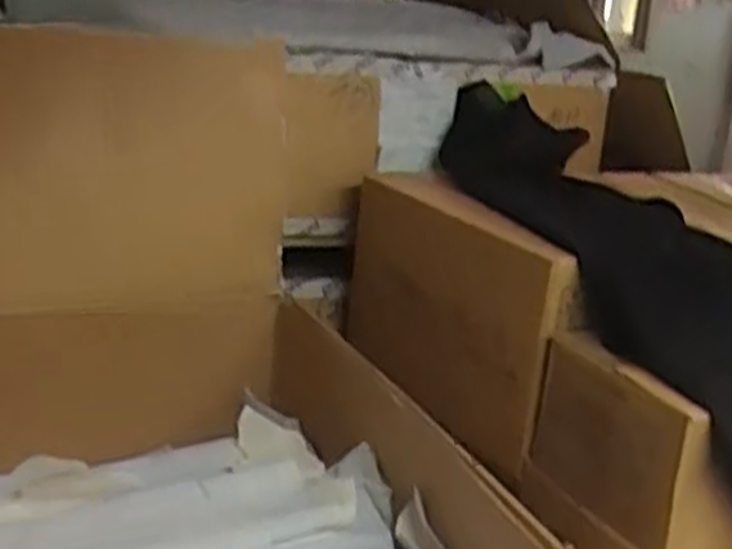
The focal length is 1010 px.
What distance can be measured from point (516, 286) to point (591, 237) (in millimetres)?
253

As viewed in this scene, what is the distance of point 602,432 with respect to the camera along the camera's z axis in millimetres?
1547

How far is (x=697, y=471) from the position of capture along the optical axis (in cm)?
142.8

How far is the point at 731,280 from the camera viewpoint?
1682mm

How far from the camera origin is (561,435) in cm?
166.2

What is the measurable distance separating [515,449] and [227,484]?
1.652ft

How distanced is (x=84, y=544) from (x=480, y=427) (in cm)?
71.1

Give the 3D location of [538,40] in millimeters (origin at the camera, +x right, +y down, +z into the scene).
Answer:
(397, -539, 2320)

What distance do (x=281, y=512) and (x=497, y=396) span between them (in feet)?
1.387

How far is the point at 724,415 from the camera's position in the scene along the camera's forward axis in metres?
1.409

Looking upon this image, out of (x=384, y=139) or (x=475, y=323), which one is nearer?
(x=475, y=323)

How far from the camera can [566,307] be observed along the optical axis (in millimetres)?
1656

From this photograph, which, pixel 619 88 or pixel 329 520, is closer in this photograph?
pixel 329 520

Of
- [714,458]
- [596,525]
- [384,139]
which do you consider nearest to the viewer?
[714,458]

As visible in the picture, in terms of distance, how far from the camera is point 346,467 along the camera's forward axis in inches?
72.30

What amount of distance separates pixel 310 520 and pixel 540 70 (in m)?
1.214

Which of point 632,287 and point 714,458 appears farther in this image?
point 632,287

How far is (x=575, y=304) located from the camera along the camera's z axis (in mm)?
1654

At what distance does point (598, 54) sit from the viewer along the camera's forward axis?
7.824 feet

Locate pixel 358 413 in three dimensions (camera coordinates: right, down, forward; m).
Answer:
(-0.014, 0.254, 1.855)

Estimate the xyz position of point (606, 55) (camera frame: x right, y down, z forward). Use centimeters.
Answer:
(57.0, -51.9, 238.0)

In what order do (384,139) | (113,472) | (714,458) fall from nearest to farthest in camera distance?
(714,458) < (113,472) < (384,139)

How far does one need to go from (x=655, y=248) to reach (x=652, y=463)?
47.5 cm
